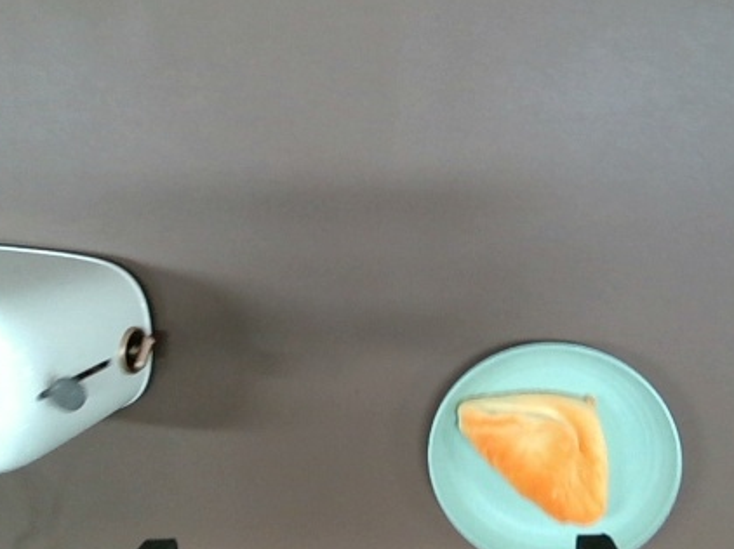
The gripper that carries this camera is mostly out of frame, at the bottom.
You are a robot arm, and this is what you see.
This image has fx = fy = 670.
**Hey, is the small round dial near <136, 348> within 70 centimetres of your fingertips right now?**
Yes

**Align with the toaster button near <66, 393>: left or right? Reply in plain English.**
The toaster button near <66, 393>? left.

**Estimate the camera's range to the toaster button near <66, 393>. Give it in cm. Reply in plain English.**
Approximately 44.3 centimetres.

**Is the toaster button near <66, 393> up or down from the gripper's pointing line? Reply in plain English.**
Shift down.

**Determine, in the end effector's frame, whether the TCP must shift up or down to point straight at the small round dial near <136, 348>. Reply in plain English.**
Shift down.

